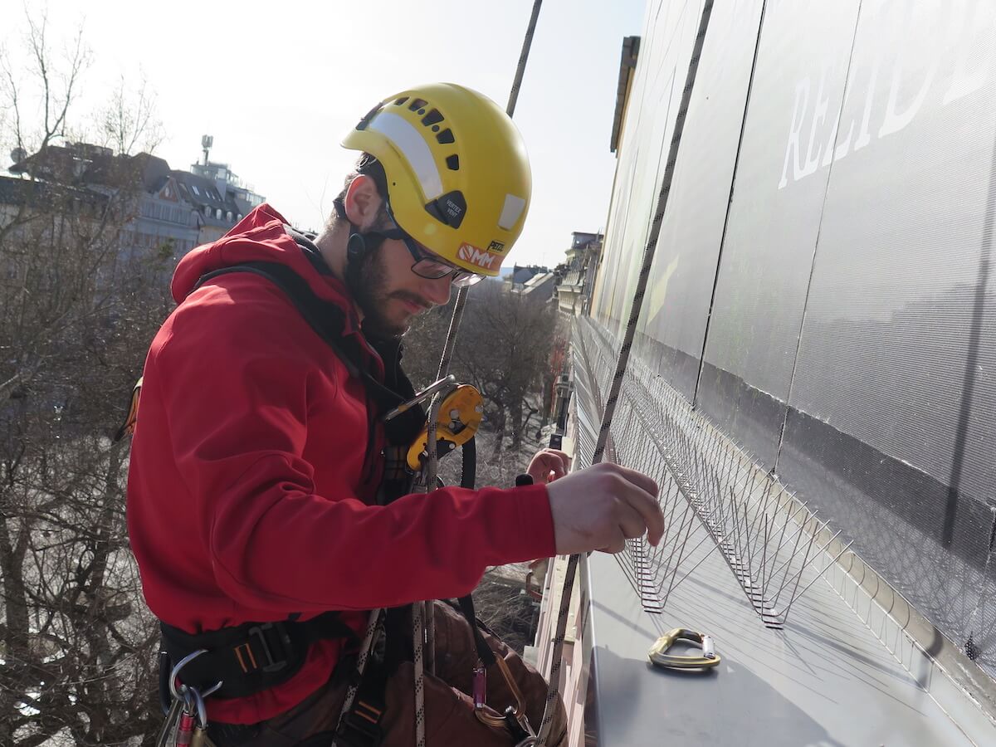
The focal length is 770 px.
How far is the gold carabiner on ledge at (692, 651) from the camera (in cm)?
196.7
